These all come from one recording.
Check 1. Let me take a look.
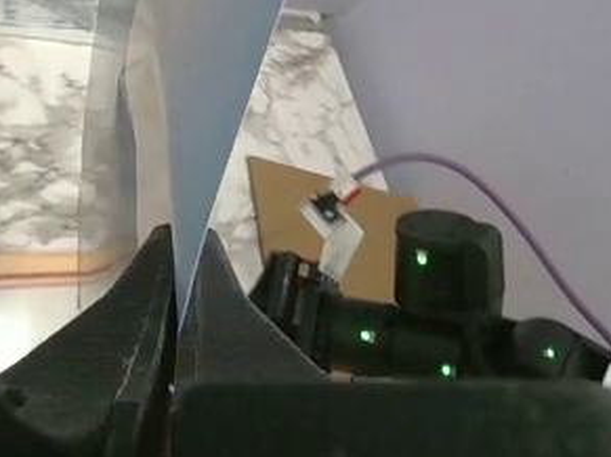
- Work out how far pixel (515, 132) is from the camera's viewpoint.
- The camera is 39.2 inches from pixel (515, 132).
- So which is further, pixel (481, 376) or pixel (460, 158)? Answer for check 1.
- That's pixel (460, 158).
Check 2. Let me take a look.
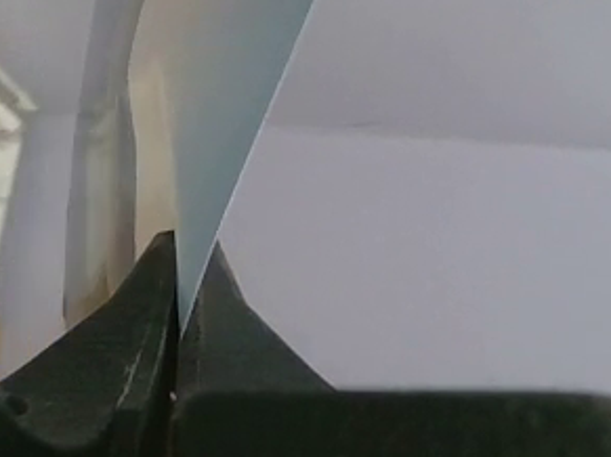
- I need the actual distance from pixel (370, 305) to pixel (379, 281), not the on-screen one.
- Looks like 1.1 inches.
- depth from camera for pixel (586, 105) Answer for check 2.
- Depth: 32.4 inches.
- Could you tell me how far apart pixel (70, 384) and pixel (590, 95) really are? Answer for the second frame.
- I get 30.9 inches.
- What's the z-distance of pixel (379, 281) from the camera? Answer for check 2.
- That's 36.7 inches.
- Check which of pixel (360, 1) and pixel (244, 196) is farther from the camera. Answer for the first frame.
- Pixel (360, 1) is further away.
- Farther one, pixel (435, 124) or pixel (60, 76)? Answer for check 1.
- Pixel (435, 124) sits farther back.
